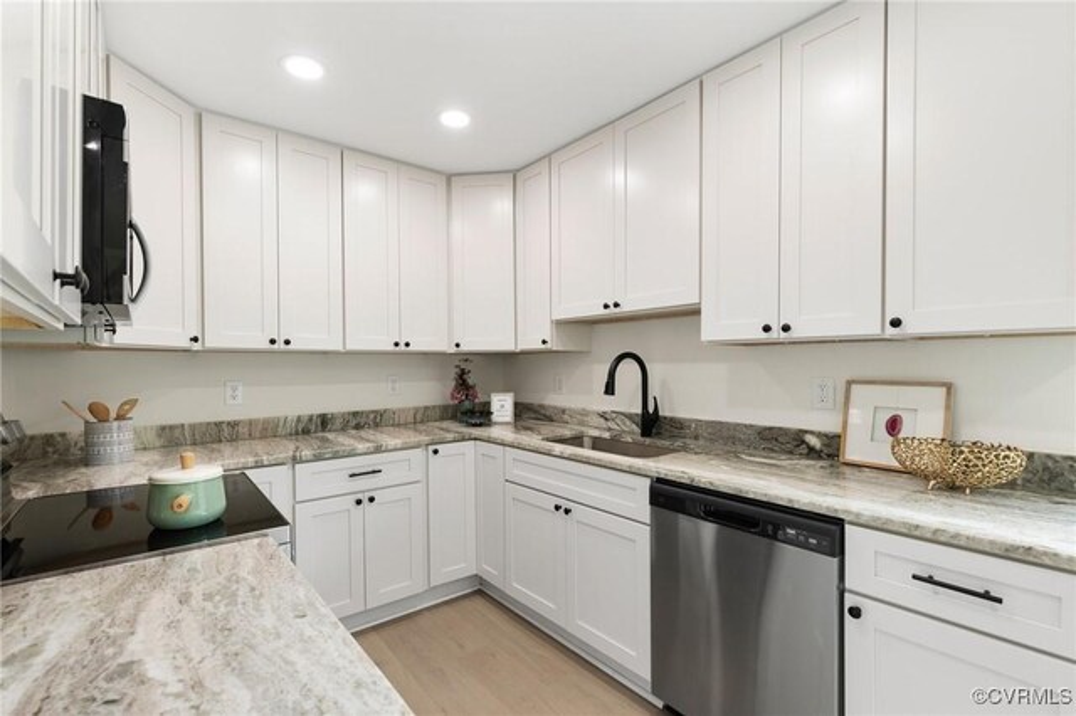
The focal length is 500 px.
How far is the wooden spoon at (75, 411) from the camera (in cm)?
207.3
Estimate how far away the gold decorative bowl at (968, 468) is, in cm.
137.7
